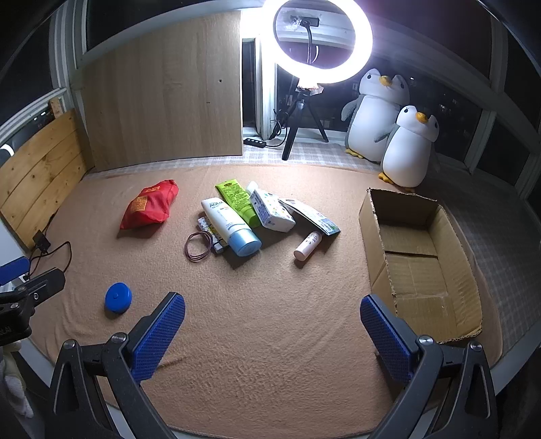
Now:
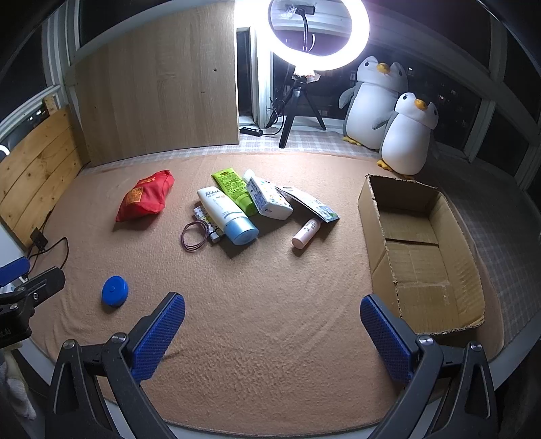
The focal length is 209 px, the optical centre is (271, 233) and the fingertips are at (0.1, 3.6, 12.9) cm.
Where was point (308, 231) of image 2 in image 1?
[309, 244]
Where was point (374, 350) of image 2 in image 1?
[373, 359]
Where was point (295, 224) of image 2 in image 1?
[297, 237]
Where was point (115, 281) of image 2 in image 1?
[119, 288]
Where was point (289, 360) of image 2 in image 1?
[289, 368]
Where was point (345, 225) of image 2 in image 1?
[346, 238]
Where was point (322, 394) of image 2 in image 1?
[321, 402]
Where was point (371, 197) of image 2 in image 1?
[371, 210]
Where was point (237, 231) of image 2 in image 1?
[241, 243]
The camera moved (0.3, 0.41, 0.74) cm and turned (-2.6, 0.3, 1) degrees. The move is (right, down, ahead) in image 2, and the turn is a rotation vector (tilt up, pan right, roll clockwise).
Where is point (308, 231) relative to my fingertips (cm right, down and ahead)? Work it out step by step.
In image 1: (309, 244)
Lens distortion: small
With the camera's turn undone = (309, 244) rotated by (2.6, -0.3, -1) degrees = (308, 234)
Parallax in y = 234 − 231 = 3 px, too small to triangulate
Depth by eye ≈ 29.6 cm
Right of the camera = (x − centre x) × depth / focal length = (308 − 271) × 29.6 / 209 = 5.2 cm
Down from the camera = (y − centre y) × depth / focal length = (231 − 233) × 29.6 / 209 = -0.3 cm
Offset = (right, down, depth) − fingertips = (5.2, -0.3, 29.6) − (0.1, 3.6, 12.9) = (5.1, -3.9, 16.7) cm
Would the fingertips close on that exact spot? no
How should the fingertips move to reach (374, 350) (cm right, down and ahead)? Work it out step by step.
In image 1: (373, 359)
Lens distortion: too large to triangulate
Depth by eye ≈ 20.3 cm
Right of the camera ≈ 12.6 cm
Down from the camera ≈ 14.2 cm
Offset = (right, down, depth) − fingertips = (12.6, 14.2, 20.3) − (0.1, 3.6, 12.9) = (12.5, 10.6, 7.4) cm
Would the fingertips close on that exact spot? no
